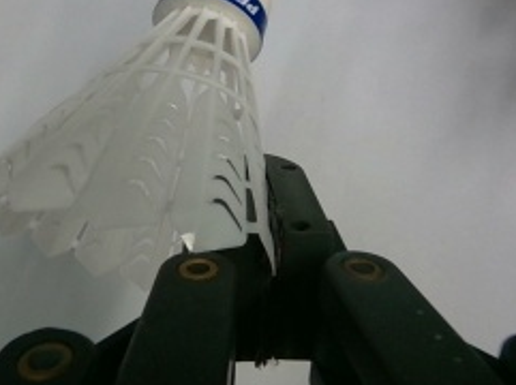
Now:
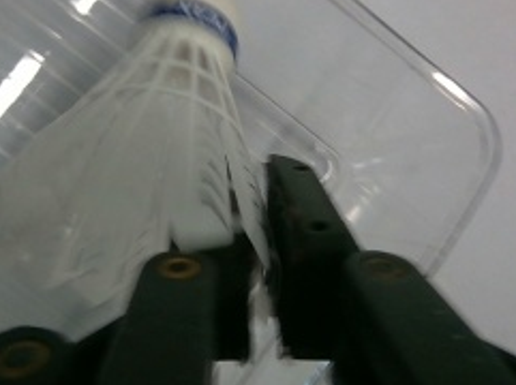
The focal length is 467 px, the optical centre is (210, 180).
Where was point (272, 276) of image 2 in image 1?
on the gripper
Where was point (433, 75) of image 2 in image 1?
out of view
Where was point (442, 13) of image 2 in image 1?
out of view
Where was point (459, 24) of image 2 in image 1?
out of view
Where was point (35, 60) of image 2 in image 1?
out of view
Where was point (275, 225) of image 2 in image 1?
on the gripper
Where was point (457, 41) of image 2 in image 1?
out of view
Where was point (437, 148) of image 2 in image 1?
out of view
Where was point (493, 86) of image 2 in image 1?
out of view
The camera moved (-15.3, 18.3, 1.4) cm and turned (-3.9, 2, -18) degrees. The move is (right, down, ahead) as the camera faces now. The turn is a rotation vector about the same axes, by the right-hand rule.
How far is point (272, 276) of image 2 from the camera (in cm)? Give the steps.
In image 1: it moves with the camera, so can't triangulate
Depth ≈ 8.6 cm
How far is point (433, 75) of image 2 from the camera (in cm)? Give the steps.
In image 1: out of view, so can't triangulate
Depth ≈ 17.9 cm
